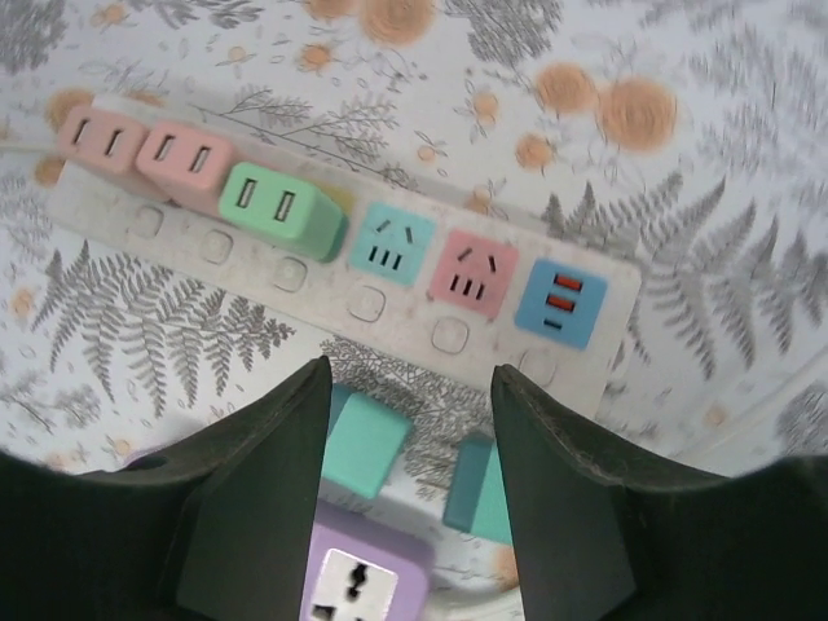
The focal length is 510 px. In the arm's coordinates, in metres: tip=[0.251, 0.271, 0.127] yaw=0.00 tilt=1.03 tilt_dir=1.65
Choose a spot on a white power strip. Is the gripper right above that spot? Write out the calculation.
White power strip: pixel (260, 259)
Where the gripper would land: (437, 379)
Offset right in the image ≈ -0.087 m
Offset up in the image ≈ 0.059 m
Image right, in the arm's axes = (cos(yaw), sin(yaw)) = (cos(0.00), sin(0.00)) = (1.000, 0.000)
Image up, in the arm's axes = (-sin(yaw), cos(yaw)) = (0.000, 1.000)
Move = offset right · image right + offset up · image up = -0.087 · (1.000, 0.000) + 0.059 · (0.000, 1.000) = (-0.087, 0.059) m
Target = tip + move = (0.251, 0.271) + (-0.087, 0.059) = (0.164, 0.330) m
Length of the move = √((-0.087)² + 0.059²) = 0.105 m
Lined up (within 0.02 m)? 0.105 ≥ 0.02, so no
